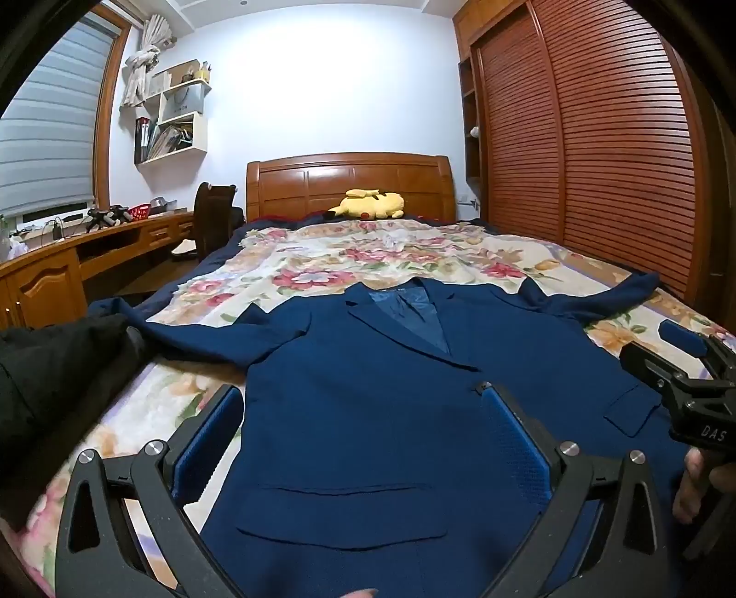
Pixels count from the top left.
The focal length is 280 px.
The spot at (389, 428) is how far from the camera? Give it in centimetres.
22.3

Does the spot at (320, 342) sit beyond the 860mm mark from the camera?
No

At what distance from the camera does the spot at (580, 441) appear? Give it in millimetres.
174

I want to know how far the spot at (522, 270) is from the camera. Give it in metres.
0.717

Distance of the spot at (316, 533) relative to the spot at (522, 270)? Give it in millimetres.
804

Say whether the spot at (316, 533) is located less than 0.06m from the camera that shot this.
No

